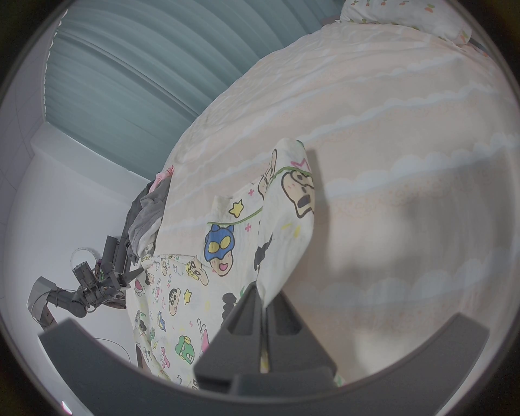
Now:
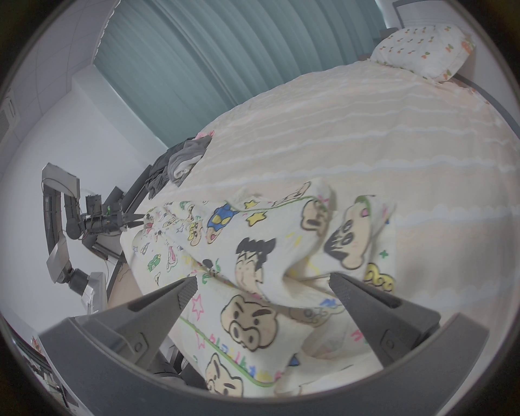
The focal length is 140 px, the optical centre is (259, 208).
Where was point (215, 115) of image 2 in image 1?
[180, 132]
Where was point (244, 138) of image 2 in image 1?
[192, 205]
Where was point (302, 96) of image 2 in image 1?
[265, 94]
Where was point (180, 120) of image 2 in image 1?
[148, 149]
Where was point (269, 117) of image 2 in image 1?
[220, 150]
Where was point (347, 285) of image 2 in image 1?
on the gripper
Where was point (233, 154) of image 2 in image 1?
[181, 250]
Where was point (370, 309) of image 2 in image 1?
on the gripper
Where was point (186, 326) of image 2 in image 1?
out of view
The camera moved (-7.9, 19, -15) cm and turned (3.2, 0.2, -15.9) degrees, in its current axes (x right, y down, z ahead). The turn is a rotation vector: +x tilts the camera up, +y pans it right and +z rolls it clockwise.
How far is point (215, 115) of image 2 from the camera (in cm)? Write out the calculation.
Same point in image 1: (180, 132)
Lens distortion: too large to triangulate
Depth ≈ 153.4 cm
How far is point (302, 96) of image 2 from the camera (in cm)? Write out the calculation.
Same point in image 1: (265, 94)
Lens distortion: too large to triangulate
Depth ≈ 42.7 cm
